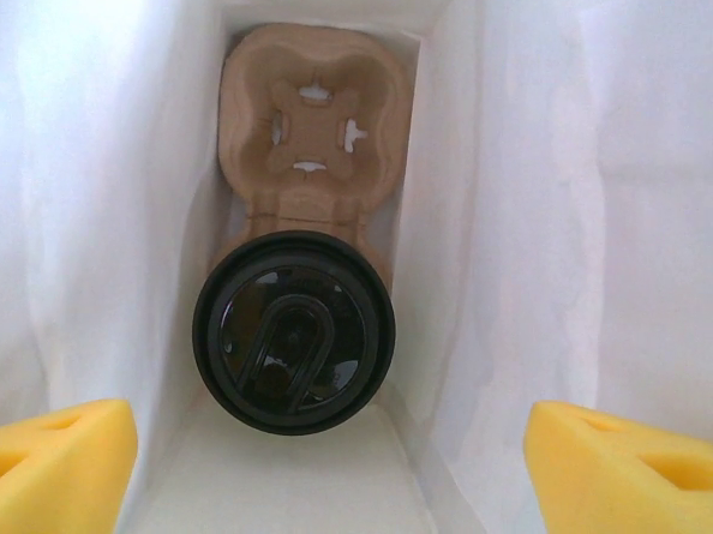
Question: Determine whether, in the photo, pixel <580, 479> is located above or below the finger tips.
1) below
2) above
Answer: 1

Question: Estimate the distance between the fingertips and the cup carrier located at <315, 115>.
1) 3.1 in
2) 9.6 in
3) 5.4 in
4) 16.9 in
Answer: 2

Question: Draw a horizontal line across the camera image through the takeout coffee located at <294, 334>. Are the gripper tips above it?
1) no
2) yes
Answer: 1

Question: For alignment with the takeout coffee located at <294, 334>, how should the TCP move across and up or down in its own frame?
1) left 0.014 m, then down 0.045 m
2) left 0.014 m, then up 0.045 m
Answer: 1

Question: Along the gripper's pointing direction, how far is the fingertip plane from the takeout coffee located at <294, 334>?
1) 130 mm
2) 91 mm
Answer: 2

